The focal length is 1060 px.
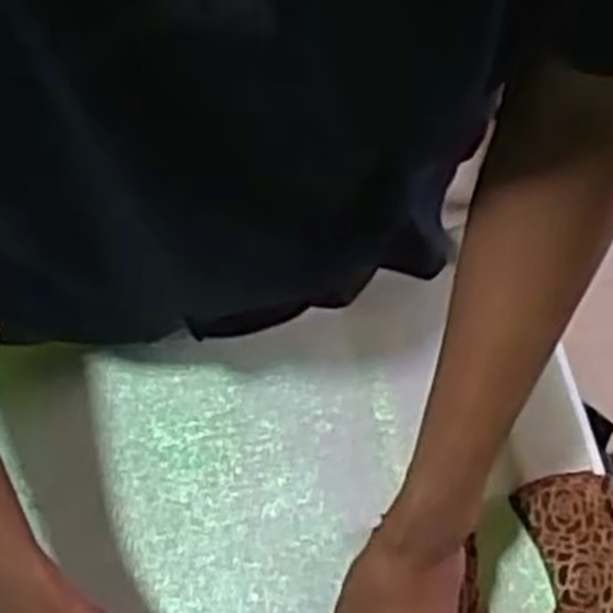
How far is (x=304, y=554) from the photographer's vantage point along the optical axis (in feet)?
2.351

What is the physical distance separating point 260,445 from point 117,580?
137mm

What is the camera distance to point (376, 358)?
75.1 centimetres

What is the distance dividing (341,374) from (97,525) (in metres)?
0.202

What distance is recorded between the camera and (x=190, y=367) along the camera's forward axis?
0.752 m

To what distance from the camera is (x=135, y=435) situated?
742mm

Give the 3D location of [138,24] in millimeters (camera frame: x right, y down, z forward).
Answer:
(-45, -76, 297)

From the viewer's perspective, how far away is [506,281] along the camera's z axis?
1.684 ft

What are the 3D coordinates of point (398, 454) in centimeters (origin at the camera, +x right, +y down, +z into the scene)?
(6.5, 10.4, 74.4)

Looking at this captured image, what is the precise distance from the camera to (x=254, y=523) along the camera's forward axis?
723 mm

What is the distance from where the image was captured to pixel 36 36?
11.49 inches

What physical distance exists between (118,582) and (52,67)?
1.657 ft

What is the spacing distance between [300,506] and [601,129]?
0.359 m

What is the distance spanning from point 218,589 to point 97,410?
155 millimetres

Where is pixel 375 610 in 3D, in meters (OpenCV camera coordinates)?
(0.039, 0.172, 0.589)

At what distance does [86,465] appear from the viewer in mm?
744

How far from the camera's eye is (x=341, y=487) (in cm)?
73.4

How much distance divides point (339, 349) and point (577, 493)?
19.1 centimetres
